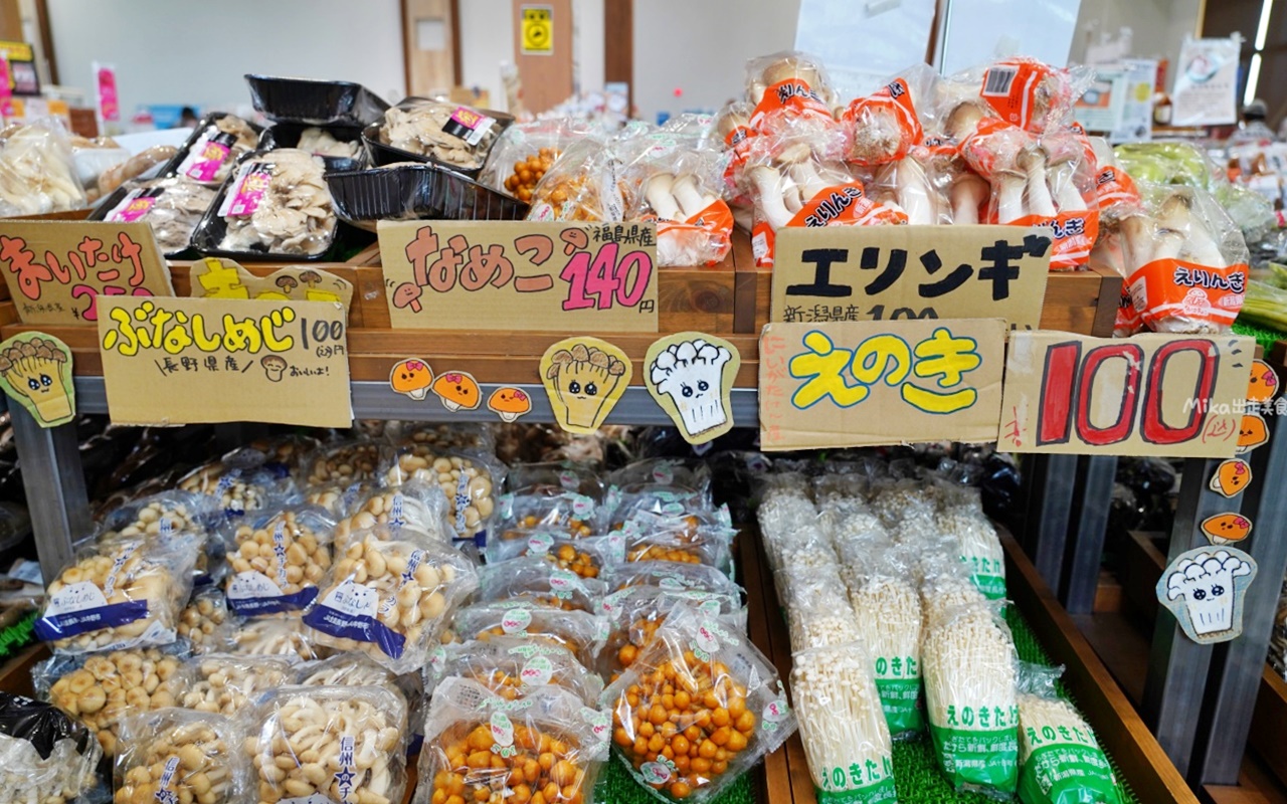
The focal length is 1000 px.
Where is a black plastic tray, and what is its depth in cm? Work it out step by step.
Pixel: (416, 194)
Edges: (331, 189), (527, 205)
Span in pixels = √((527 - 331)² + (205 - 189)²) = 197 px
Physical span ≈ 18.4 cm
Depth = focal length × physical span / span in pixels = 1000 × 18.4 / 197 = 93.4 cm
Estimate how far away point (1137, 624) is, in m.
1.275
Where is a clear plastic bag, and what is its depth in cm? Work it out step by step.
Pixel: (390, 597)
Edges: (313, 630), (469, 561)
Span in pixels = √((469 - 313)² + (630 - 561)²) = 171 px
Physical span ≈ 16.8 cm
Depth = focal length × physical span / span in pixels = 1000 × 16.8 / 171 = 98.2 cm
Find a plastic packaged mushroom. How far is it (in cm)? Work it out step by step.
Pixel: (697, 709)
Edges: (658, 791), (732, 632)
Span in pixels = √((732 - 658)² + (791 - 632)²) = 175 px
Physical span ≈ 16.7 cm
Depth = focal length × physical span / span in pixels = 1000 × 16.7 / 175 = 95.4 cm
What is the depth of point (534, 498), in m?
1.229
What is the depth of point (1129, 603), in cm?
128.5
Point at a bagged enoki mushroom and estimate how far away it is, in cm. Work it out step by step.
Pixel: (973, 697)
Edges: (963, 607), (983, 790)
Span in pixels = √((983 - 963)² + (790 - 607)²) = 184 px
Physical span ≈ 17.8 cm
Depth = focal length × physical span / span in pixels = 1000 × 17.8 / 184 = 96.7 cm
